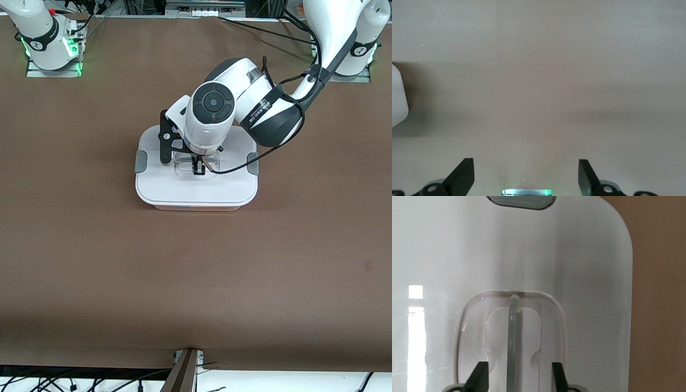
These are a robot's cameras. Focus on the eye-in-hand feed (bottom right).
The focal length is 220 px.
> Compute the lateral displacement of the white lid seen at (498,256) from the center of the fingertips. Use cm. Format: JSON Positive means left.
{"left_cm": 2.1}
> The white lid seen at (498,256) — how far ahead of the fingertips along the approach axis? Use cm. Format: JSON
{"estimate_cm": 3.6}
